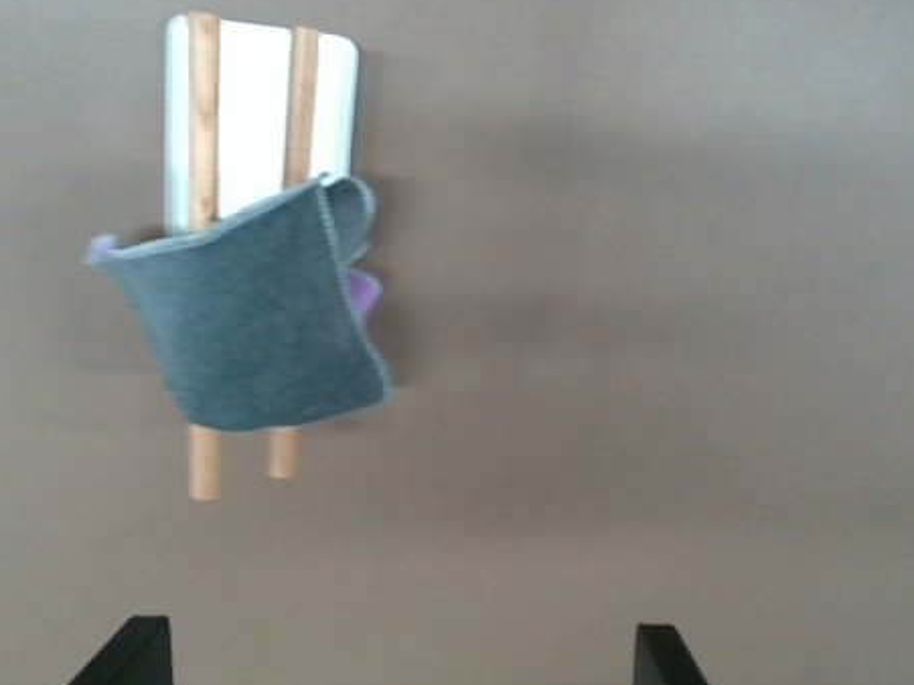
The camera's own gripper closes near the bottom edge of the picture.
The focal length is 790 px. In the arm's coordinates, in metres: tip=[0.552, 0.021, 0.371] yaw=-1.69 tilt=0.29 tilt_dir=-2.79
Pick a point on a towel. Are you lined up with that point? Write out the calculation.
Towel: pixel (252, 307)
Where the gripper would land: (360, 284)
Offset right in the picture ≈ -0.054 m
Offset up in the picture ≈ 0.015 m (measured in the arm's xy plane; from this camera angle, the point appears below the landing spot)
Picture right, in the arm's axes = (cos(yaw), sin(yaw)) = (cos(-1.69), sin(-1.69)) = (-0.119, -0.993)
Picture up, in the arm's axes = (-sin(yaw), cos(yaw)) = (0.993, -0.119)
Move = offset right × picture right + offset up × picture up = -0.054 × (-0.119, -0.993) + 0.015 × (0.993, -0.119) = (0.021, 0.052) m
Target = tip + move = (0.552, 0.021) + (0.021, 0.052) = (0.573, 0.073) m
Length of the move = √(0.021² + 0.052²) = 0.056 m
Lined up (within 0.02 m)? 0.056 ≥ 0.02, so no
